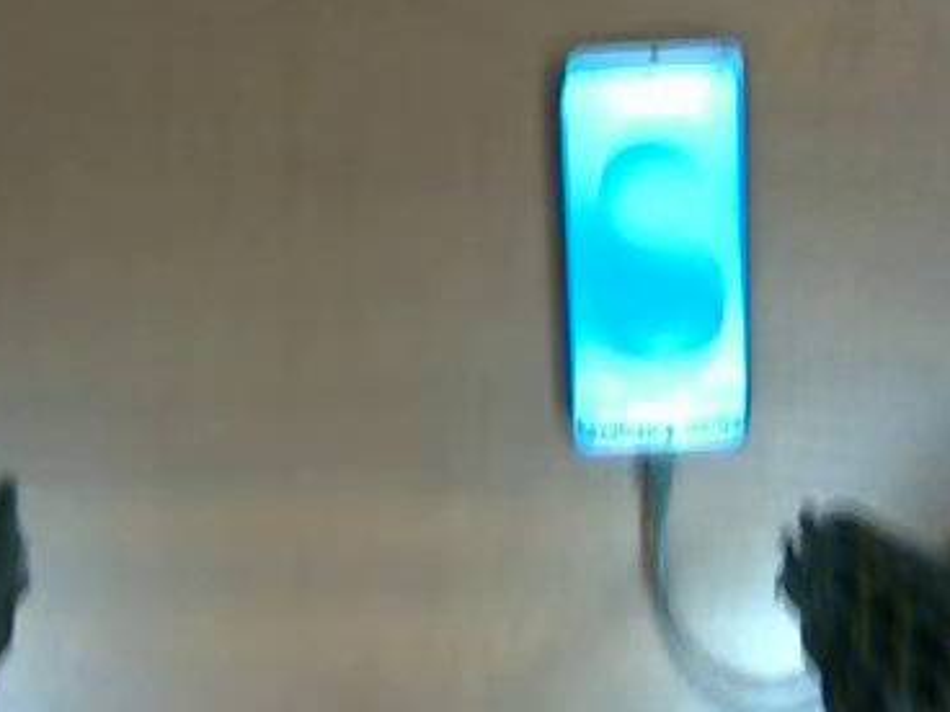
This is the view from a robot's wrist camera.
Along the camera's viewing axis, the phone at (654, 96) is 34.1 centimeters out.
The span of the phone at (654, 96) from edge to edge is 7.6 centimeters.
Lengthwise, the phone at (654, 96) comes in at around 17.2 centimeters.
